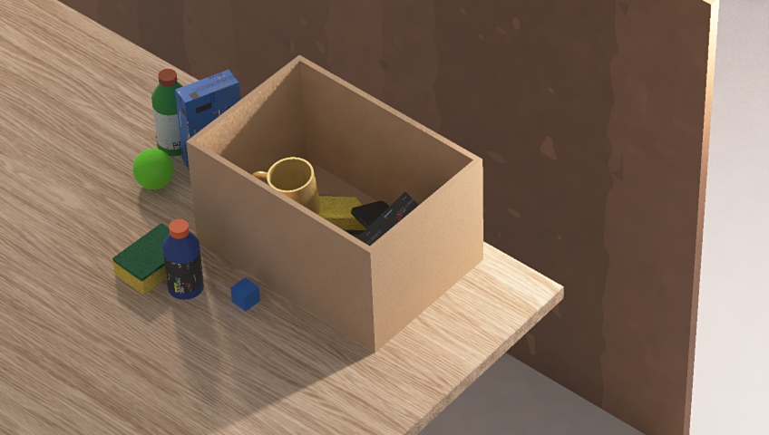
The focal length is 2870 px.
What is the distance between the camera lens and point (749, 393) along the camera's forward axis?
5.296m

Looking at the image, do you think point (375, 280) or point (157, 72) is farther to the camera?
point (157, 72)

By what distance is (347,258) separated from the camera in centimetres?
430.8

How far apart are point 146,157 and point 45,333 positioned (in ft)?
1.186

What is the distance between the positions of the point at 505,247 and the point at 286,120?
0.719 meters

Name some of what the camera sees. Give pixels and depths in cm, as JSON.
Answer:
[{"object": "ball", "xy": [153, 169], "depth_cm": 463.3}, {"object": "bottle", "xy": [182, 262], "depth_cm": 444.3}]

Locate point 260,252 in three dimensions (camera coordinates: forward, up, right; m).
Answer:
(4.475, -0.054, -0.193)

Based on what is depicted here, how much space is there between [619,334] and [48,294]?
1119 millimetres

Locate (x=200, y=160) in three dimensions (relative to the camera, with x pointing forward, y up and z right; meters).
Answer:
(4.441, 0.088, -0.285)

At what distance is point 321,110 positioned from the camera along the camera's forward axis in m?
4.602

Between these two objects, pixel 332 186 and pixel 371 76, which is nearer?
pixel 332 186

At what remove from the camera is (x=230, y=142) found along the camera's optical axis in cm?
451.8

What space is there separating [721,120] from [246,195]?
1683mm

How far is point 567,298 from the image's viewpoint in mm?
5151

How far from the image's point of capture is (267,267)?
4.489m

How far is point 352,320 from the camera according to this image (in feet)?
14.441

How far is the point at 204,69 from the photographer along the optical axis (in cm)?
552.2

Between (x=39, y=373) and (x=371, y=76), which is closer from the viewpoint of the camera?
(x=39, y=373)
